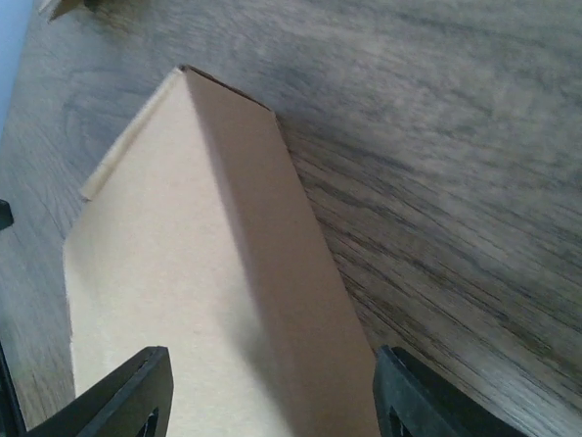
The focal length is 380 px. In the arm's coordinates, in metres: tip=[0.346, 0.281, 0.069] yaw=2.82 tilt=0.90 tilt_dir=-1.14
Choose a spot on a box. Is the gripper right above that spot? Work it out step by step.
Box: pixel (198, 256)
Where the gripper would land: (287, 366)
Gap right in the picture ≈ -0.032 m
Gap up in the picture ≈ 0.030 m
Picture right, in the arm's axes = (cos(yaw), sin(yaw)) = (cos(2.82), sin(2.82)) = (-0.949, 0.316)
Picture up, in the arm's axes = (-sin(yaw), cos(yaw)) = (-0.316, -0.949)
Move = gap right · picture right + gap up · picture up = -0.032 · (-0.949, 0.316) + 0.030 · (-0.316, -0.949) = (0.021, -0.039) m
Goal = tip + move = (0.346, 0.281) + (0.021, -0.039) = (0.367, 0.242) m
Distance to move = √(0.021² + (-0.039)²) = 0.044 m
Lined up (within 0.02 m)? 0.044 ≥ 0.02, so no
